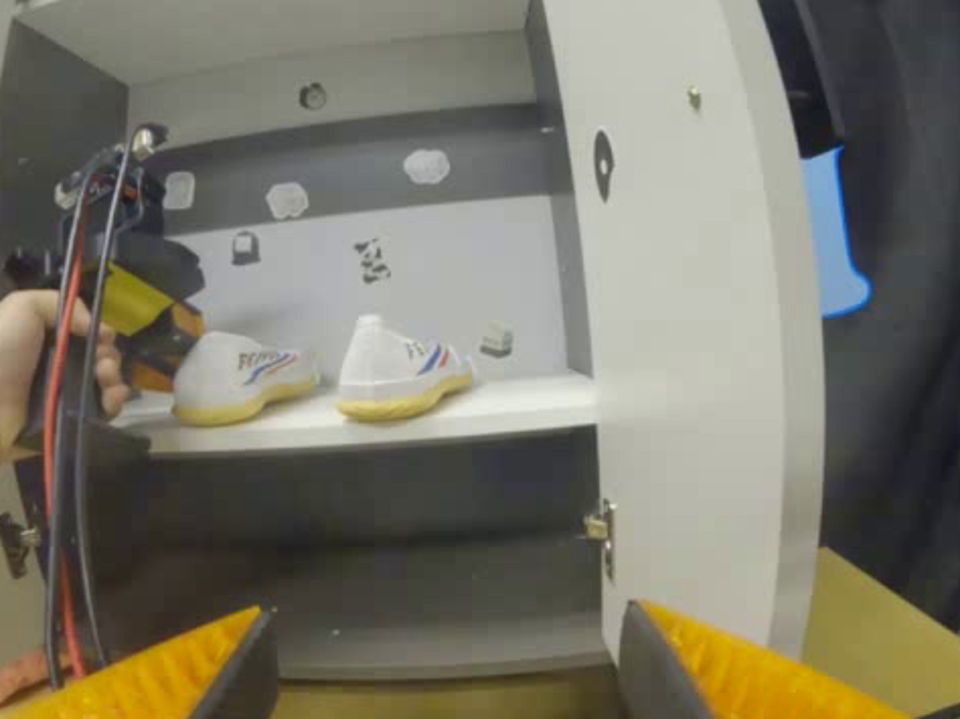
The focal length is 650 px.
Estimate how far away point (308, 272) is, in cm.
73.3
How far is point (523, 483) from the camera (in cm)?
72.1
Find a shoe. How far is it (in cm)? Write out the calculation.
Location: (400, 373)
Endpoints: (344, 358), (441, 399)
Size in pixels = √((441 − 344)² + (399 − 358)²) = 105 px
Actual size ≈ 7.4 cm
Depth = focal length × actual size ÷ size in pixels = 650 × 7.4 ÷ 105 = 45.8 cm
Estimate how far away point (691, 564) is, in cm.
25.7
